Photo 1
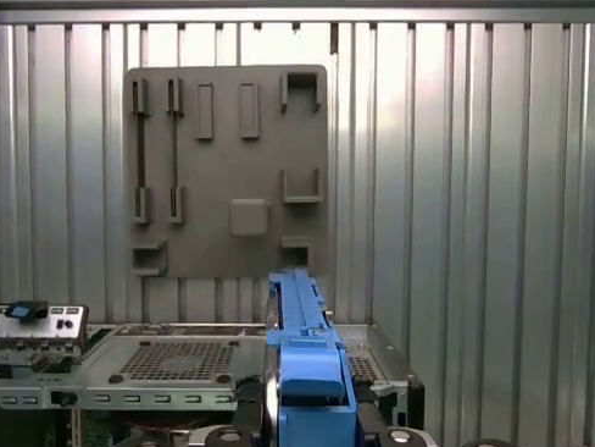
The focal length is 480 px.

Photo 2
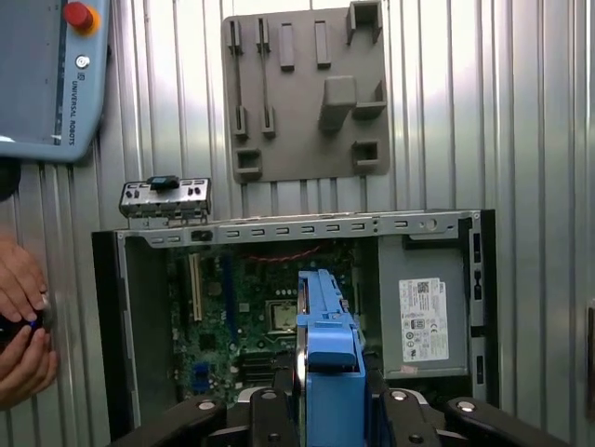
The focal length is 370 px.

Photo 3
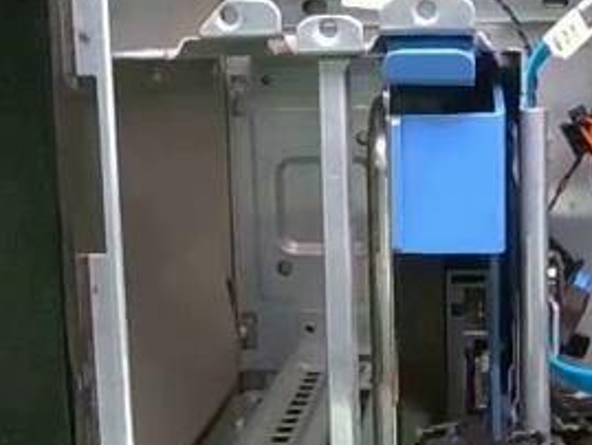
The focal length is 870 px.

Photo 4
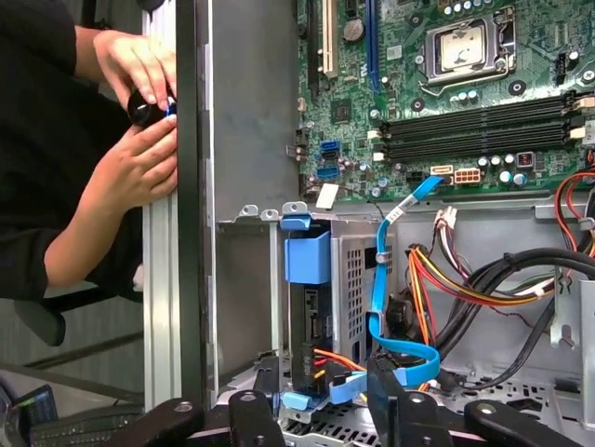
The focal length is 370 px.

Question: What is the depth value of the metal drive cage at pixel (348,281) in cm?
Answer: 23.9

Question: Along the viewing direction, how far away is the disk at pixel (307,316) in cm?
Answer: 22.2

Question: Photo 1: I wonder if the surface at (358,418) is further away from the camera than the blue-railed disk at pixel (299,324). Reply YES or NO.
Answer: NO

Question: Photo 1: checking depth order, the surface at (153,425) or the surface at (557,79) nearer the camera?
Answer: surface at (153,425)

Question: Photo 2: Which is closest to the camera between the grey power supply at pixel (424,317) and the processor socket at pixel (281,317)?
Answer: grey power supply

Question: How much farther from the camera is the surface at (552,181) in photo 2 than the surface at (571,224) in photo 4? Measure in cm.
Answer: 22.2

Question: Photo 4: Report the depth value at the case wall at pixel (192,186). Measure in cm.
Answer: 24.1

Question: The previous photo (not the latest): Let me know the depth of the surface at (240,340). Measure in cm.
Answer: 33.2

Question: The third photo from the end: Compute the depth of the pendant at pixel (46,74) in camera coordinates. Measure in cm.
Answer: 46.0

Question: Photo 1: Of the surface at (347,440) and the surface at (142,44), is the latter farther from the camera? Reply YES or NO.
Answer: YES

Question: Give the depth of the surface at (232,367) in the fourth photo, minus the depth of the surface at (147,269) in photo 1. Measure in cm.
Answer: -19.4

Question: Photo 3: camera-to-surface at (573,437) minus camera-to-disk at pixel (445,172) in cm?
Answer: 9.3

